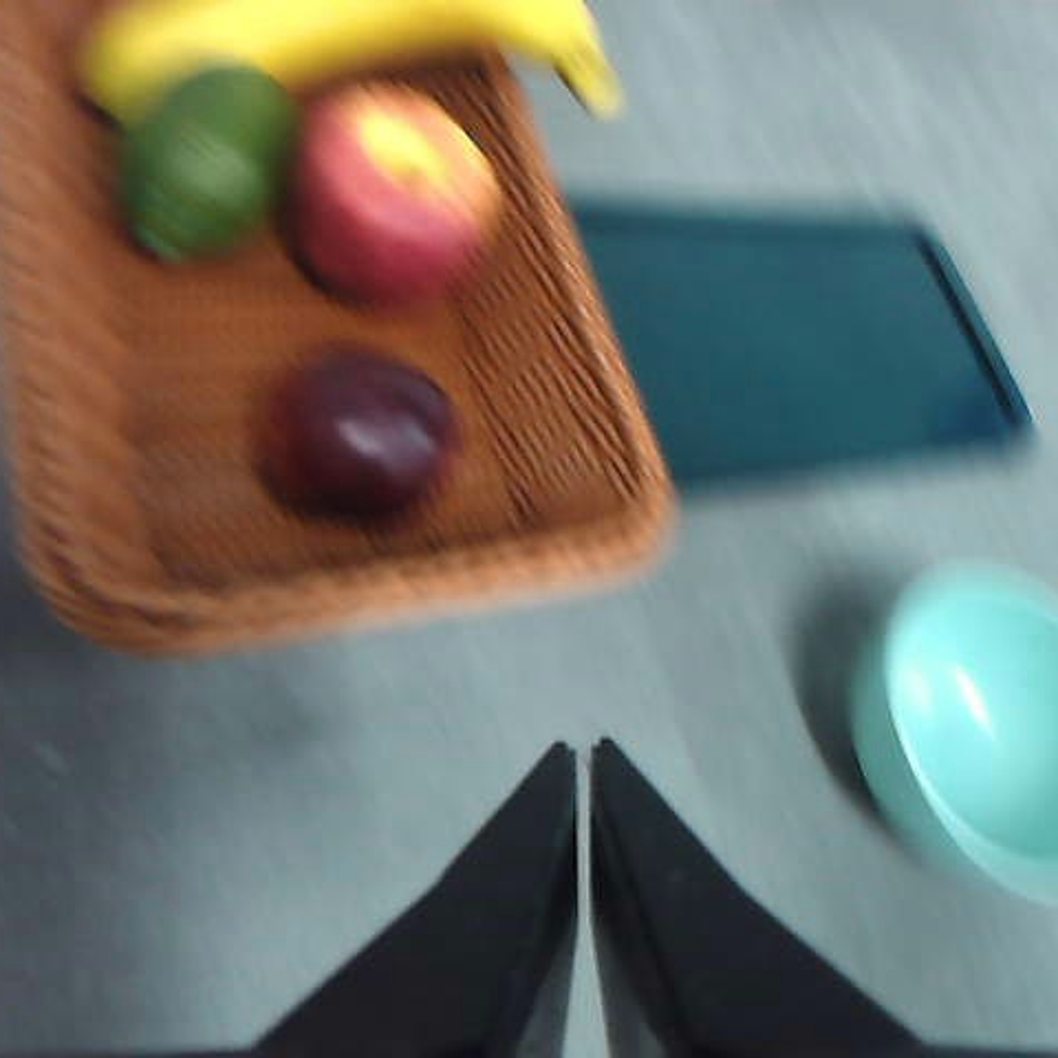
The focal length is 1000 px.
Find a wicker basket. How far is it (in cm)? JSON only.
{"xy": [591, 422], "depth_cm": 36.2}
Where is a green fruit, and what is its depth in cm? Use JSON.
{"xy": [208, 162], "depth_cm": 33.9}
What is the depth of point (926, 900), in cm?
39.2
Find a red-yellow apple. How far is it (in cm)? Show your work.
Location: (395, 192)
Edges: (395, 89), (395, 300)
Apparent span = 300 - 89 = 211 px
True span ≈ 7.3 cm
Distance from the camera = focal length * true span / apparent span = 1000 * 7.3 / 211 = 34.6 cm
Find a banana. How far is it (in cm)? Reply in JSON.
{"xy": [338, 36], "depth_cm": 38.3}
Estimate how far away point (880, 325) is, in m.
0.526
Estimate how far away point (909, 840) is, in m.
0.401
